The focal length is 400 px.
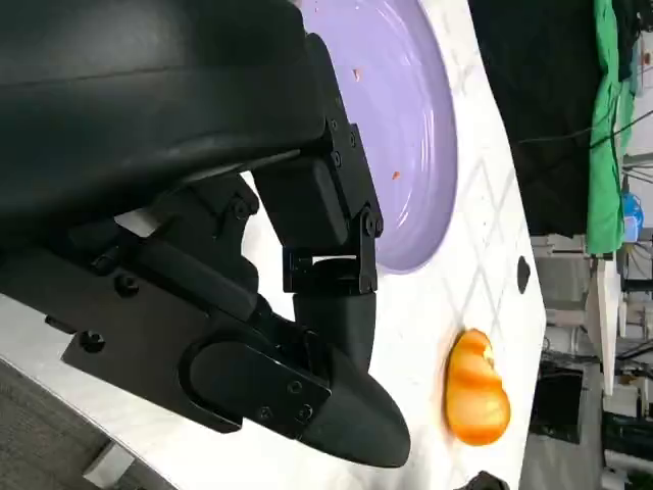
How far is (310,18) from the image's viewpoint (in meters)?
0.228

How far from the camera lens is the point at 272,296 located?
0.215 meters
